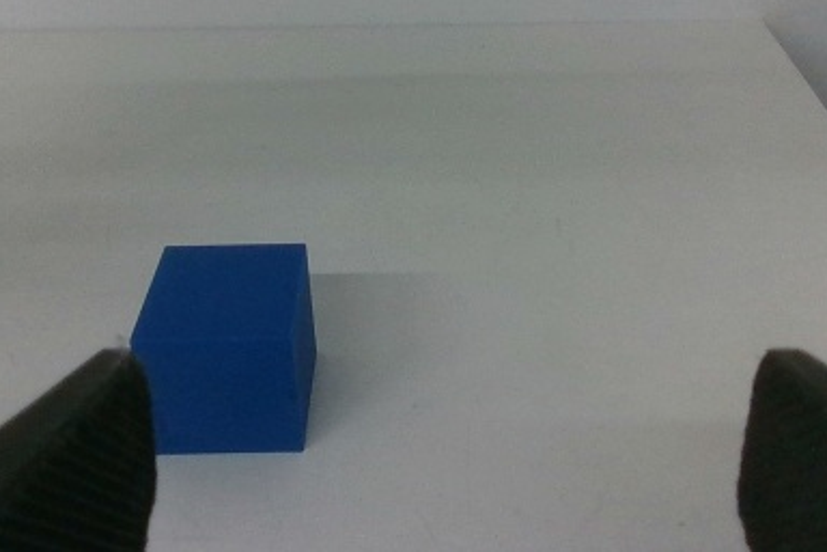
how far sideways is the blue cube from the tool tip
Measure in centimeters. A rough figure will do.

6cm to the left

Along the approach vector, what's the offset from the TCP to the blue cube in centimeters? A rough figure will do.

16cm

